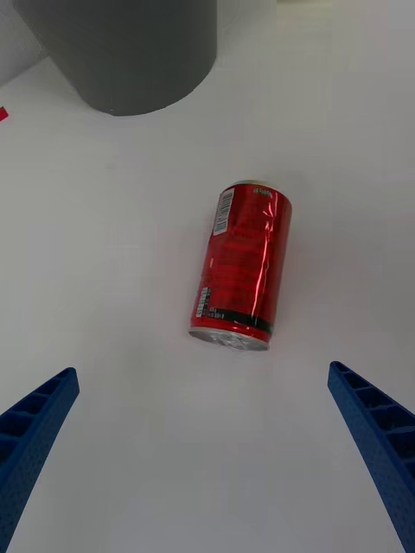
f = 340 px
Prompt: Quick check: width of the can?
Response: 50 mm

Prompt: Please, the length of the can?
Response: 108 mm

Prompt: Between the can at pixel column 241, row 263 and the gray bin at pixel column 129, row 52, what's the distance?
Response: 200 mm

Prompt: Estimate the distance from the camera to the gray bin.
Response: 268 mm

